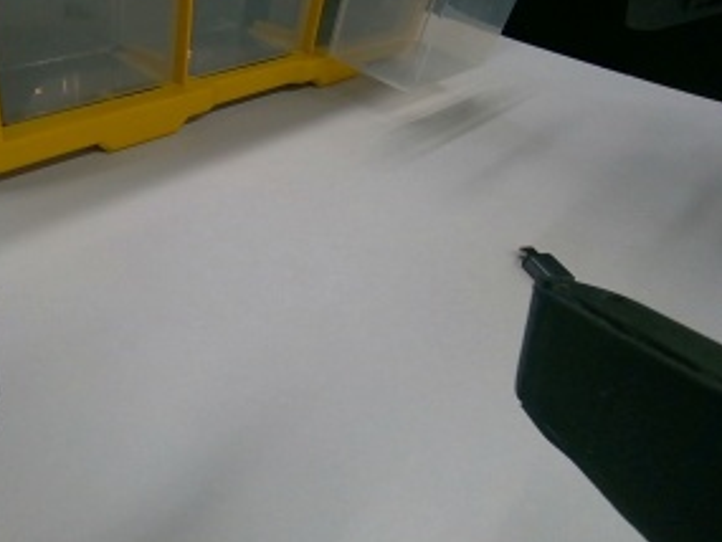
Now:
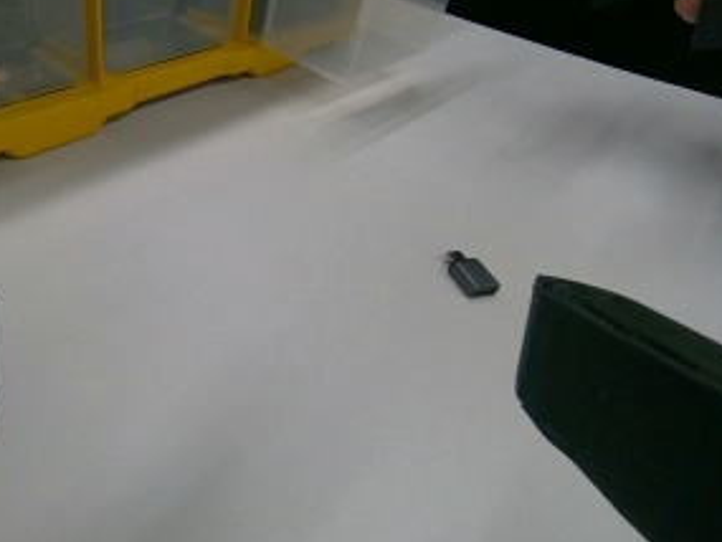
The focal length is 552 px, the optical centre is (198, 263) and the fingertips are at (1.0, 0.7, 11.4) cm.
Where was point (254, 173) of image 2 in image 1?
[328, 172]
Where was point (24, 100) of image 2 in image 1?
[115, 97]
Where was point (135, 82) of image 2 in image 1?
[214, 85]
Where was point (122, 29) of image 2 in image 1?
[198, 37]
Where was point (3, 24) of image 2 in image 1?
[86, 31]
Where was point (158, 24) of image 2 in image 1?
[227, 34]
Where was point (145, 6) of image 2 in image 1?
[217, 17]
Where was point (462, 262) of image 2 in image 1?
[536, 256]
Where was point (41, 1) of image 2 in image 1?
[126, 9]
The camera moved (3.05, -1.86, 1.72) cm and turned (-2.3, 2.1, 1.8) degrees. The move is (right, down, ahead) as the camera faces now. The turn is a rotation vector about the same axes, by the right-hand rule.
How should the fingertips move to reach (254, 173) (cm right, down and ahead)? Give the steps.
Match in image 1: (328, 172)
Lens distortion: small
Corrected for the turn = (328, 172) rotated by (2.3, -2.1, -1.8) degrees = (304, 146)
Disparity in x = 304 - 254 = 50 px
Pixels from centre = 304 - 198 = 106 px
Depth = (focal length * move right - pixels from centre * move ahead) / disparity = (552 * 3.05 - 106 * 1.72) / 50 = (1683.6 - 182.32) / 50 = 1501.28 / 50 = 30.0 cm
Right of the camera = (x - centre x) * depth / focal length = (254 - 198) * 30.0 / 552 = 3.0 cm
Down from the camera = (y - centre y) * depth / focal length = (173 - 263) * 30.0 / 552 = -4.9 cm
Offset = (right, down, depth) - fingertips = (3.0, -4.9, 30.0) - (1.0, 0.7, 11.4) = (2.0, -5.6, 18.6) cm
Would closing now pinch that exact spot? no
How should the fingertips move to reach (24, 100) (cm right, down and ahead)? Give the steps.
Match in image 1: (115, 97)
Lens distortion: small
Corrected for the turn = (115, 97) rotated by (2.3, -2.1, -1.8) degrees = (87, 74)
Disparity in x = 87 - 24 = 63 px
Pixels from centre = 87 - 198 = -111 px
Depth = (focal length * move right - pixels from centre * move ahead) / disparity = (552 * 3.05 - (-111) * 1.72) / 63 = (1683.6 - (-190.92)) / 63 = 1874.52 / 63 = 29.8 cm
Right of the camera = (x - centre x) * depth / focal length = (24 - 198) * 29.8 / 552 = -9.4 cm
Down from the camera = (y - centre y) * depth / focal length = (100 - 263) * 29.8 / 552 = -8.8 cm
Offset = (right, down, depth) - fingertips = (-9.4, -8.8, 29.8) - (1.0, 0.7, 11.4) = (-10.4, -9.5, 18.4) cm
Would closing now pinch that exact spot? no
